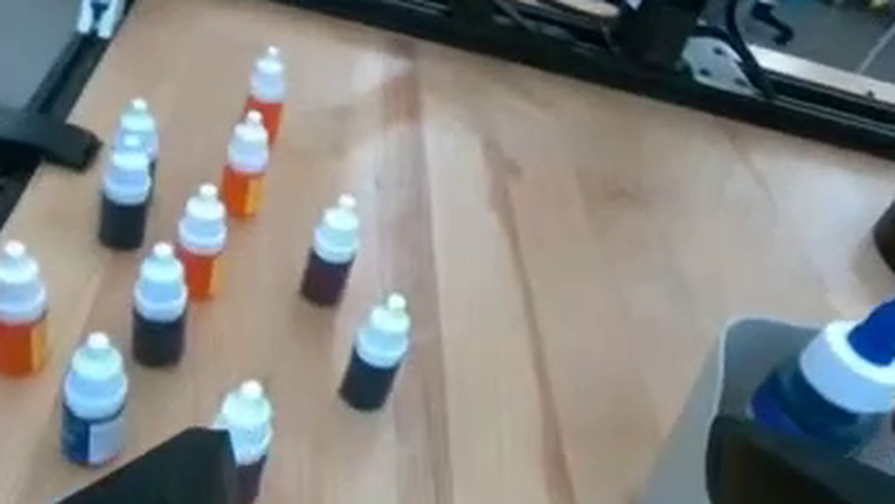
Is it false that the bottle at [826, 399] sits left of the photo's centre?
yes

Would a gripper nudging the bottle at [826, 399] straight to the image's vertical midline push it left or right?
left

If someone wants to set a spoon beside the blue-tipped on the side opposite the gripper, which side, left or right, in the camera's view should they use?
right

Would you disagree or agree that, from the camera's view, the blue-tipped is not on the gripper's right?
disagree

